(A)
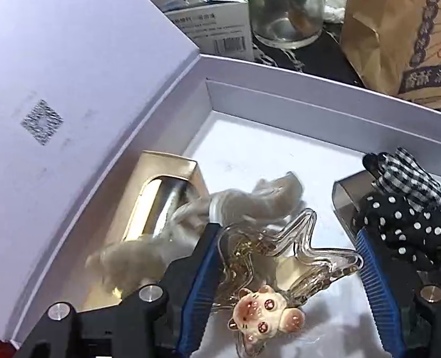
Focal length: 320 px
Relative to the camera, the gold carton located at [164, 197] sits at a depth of 0.172 meters.
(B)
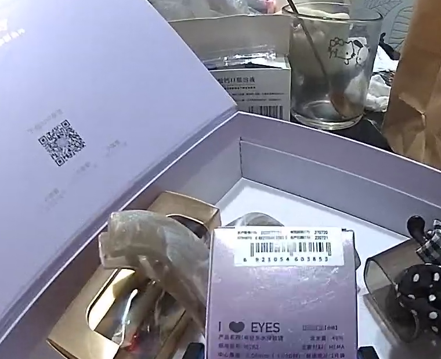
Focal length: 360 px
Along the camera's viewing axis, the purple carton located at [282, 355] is 0.100 meters out.
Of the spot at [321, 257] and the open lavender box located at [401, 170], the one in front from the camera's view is the spot at [321, 257].
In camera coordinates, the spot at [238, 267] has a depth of 0.117 meters.
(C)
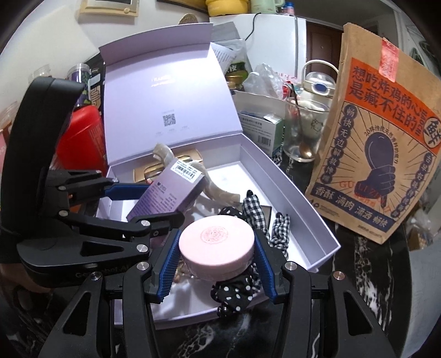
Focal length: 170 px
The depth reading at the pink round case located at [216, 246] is 0.104 meters.
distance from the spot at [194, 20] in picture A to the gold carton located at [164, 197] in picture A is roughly 0.156 meters
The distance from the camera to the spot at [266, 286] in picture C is 0.077 meters.
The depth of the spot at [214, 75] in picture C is 0.259 meters.
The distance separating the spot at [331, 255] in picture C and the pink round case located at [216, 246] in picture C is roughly 0.101 meters.
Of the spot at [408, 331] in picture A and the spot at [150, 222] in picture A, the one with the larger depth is the spot at [150, 222] in picture A.
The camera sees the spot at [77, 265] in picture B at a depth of 0.155 meters.
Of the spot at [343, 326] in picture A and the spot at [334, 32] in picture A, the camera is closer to the spot at [343, 326] in picture A.
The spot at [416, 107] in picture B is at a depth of 0.230 meters.
